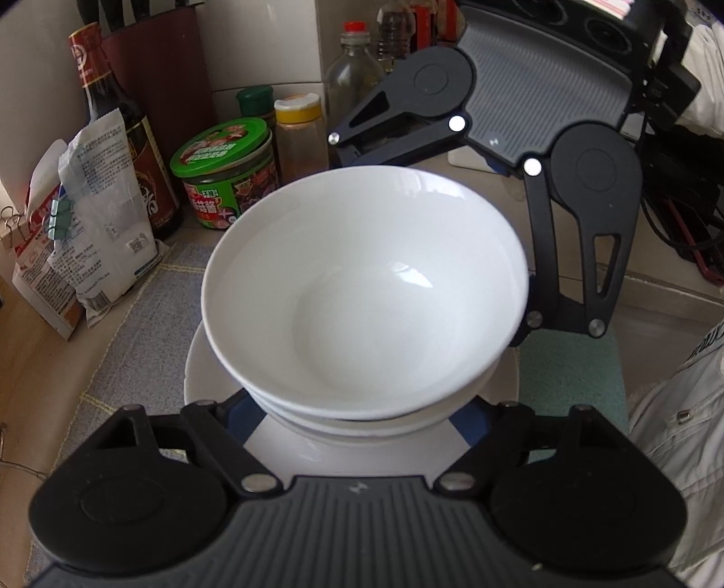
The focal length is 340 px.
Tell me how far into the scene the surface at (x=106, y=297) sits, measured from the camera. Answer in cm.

25 cm

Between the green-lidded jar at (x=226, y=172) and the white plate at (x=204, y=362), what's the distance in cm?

18 cm

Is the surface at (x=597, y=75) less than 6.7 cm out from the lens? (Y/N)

N

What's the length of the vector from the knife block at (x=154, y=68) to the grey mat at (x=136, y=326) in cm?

25 cm

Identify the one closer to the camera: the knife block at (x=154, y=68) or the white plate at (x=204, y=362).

the white plate

